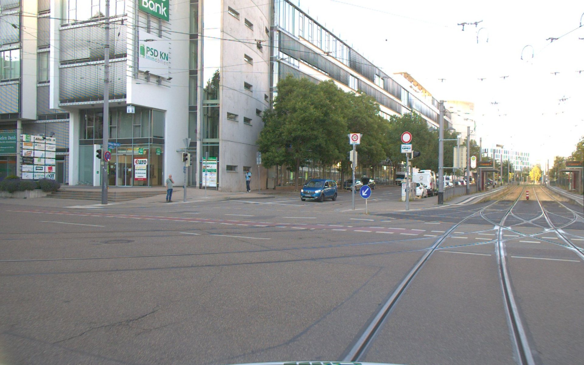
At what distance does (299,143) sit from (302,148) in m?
2.78

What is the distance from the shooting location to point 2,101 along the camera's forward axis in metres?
46.9

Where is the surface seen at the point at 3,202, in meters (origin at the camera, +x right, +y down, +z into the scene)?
(-19.80, 1.45, 33.15)

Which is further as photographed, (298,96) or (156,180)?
(156,180)

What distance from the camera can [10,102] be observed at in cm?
4635

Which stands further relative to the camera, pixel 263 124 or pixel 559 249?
pixel 263 124

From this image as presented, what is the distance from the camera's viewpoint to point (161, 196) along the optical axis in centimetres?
3636

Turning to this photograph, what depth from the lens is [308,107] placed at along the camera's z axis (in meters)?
42.7

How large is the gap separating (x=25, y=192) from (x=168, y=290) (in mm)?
30895

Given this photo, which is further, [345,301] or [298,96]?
[298,96]

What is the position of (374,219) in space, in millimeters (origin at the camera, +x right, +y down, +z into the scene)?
(3228, 1596, 20466)

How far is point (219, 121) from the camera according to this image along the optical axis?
136 ft

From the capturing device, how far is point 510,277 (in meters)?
8.37

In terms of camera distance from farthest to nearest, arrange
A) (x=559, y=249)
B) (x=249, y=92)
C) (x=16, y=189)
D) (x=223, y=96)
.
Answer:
(x=249, y=92), (x=223, y=96), (x=16, y=189), (x=559, y=249)

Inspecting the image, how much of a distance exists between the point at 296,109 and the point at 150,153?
13.1m

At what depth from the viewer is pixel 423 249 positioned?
462 inches

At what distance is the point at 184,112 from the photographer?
44752 millimetres

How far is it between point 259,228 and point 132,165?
112ft

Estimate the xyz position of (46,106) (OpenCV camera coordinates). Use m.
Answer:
(-23.96, -6.63, 47.05)

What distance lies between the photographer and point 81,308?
6168mm

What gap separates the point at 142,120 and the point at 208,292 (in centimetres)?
3755

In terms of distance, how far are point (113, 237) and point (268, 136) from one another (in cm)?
3176

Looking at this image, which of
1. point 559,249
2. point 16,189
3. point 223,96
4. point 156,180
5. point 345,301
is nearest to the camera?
point 345,301
